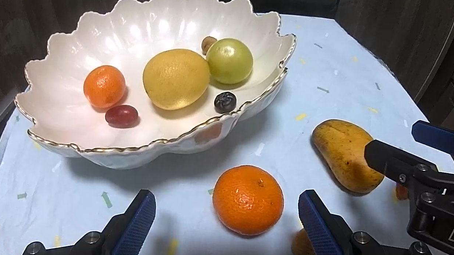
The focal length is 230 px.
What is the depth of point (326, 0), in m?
0.401
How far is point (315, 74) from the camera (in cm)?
26.4
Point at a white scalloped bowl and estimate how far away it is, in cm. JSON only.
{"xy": [122, 38], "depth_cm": 26.7}
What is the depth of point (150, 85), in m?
0.175
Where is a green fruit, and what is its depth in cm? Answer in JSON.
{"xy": [230, 60], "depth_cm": 20.3}
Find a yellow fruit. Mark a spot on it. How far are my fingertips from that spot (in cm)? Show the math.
Where the fingertips would meet: pixel (226, 191), depth ≈ 13.1 cm
Yellow fruit: pixel (175, 78), depth ≈ 17.3 cm
Ahead = object depth − fingertip depth = 17.3 − 13.1 = 4.2 cm
Right of the fingertips ≈ -4.1 cm
Down from the fingertips ≈ -7.9 cm
Total distance = √(ahead² + right² + down²) = √(4.2² + (-4.1)² + (-7.9)²) = 9.8 cm
